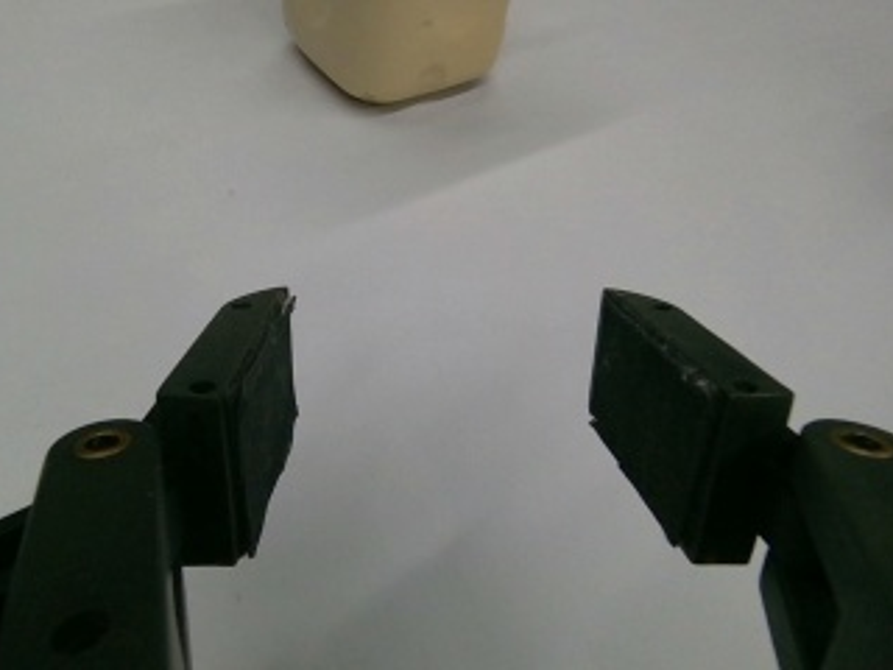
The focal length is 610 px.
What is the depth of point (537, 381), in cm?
18.4
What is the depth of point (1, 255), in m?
0.19
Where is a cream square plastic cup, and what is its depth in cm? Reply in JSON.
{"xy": [397, 48], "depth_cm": 23.5}
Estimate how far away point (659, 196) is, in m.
0.25
